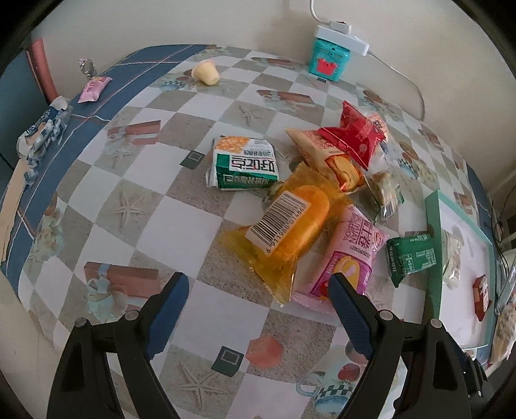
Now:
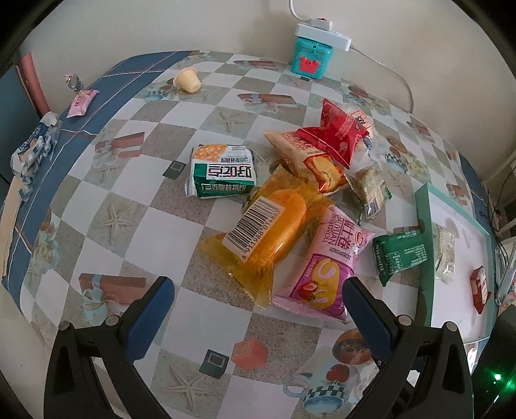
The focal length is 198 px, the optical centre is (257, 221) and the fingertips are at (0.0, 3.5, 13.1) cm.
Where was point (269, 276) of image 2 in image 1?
[292, 272]
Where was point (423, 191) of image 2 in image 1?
[433, 197]
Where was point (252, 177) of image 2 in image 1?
[275, 171]
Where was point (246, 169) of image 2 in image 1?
[269, 163]
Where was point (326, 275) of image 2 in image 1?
[347, 272]
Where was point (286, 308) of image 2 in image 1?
[306, 305]
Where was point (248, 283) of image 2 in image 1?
[269, 278]
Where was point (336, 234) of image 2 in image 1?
[357, 233]
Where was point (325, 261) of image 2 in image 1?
[346, 258]
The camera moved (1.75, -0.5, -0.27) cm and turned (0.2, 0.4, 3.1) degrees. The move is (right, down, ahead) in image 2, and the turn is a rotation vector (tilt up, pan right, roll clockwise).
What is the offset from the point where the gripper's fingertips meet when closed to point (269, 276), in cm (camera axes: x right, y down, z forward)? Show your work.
Match in image 1: (292, 272)
Lens distortion: small
Corrected for the turn = (292, 272) rotated by (-0.2, -0.4, -3.1) degrees = (293, 271)
Disparity in x = 293 − 269 = 24 px
Pixels from centre = 293 − 257 = 36 px
Depth = (focal length × move right − pixels from centre × move ahead) ÷ disparity = (198 × 1.75 − 36 × (-0.27)) ÷ 24 = (346.5 − (-9.72)) ÷ 24 = 356.22 ÷ 24 = 14.8 cm
Right of the camera = (x − centre x) × depth ÷ focal length = (269 − 257) × 14.8 ÷ 198 = 0.9 cm
Down from the camera = (y − centre y) × depth ÷ focal length = (276 − 221) × 14.8 ÷ 198 = 4.1 cm
From the fingertips = (right, down, depth) − fingertips = (0.9, 4.1, 14.8) − (0.0, 3.5, 13.1) = (0.9, 0.6, 1.7) cm
Between the fingers? maybe
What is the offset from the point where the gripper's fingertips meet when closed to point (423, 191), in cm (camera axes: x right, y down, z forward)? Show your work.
Match in image 1: (433, 197)
Lens distortion: too large to triangulate
Depth ≈ 21.2 cm
Right of the camera ≈ 24.4 cm
Down from the camera ≈ -4.4 cm
From the fingertips = (right, down, depth) − fingertips = (24.4, -4.4, 21.2) − (0.0, 3.5, 13.1) = (24.4, -7.9, 8.1) cm
Between the fingers? no
